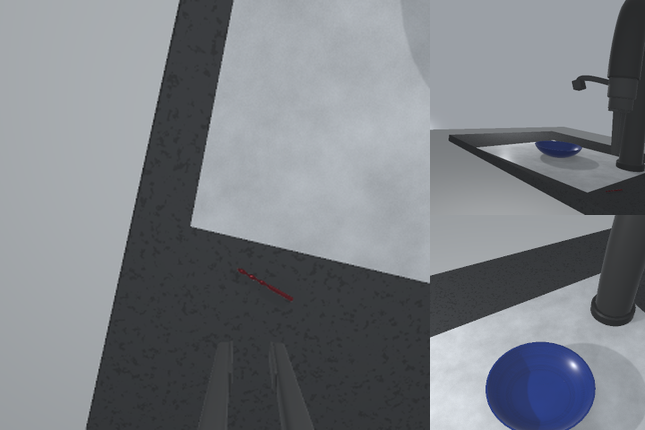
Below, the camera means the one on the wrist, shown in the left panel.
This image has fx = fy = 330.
> How far forward of the tool tip is the drill bit, along the tool axis? Tell me briefly.
About 8.7 centimetres, forward only.
> My fingers vs the drill bit: how far apart, left to right? Tell me briefly.
Close to 1.5 centimetres to the right.
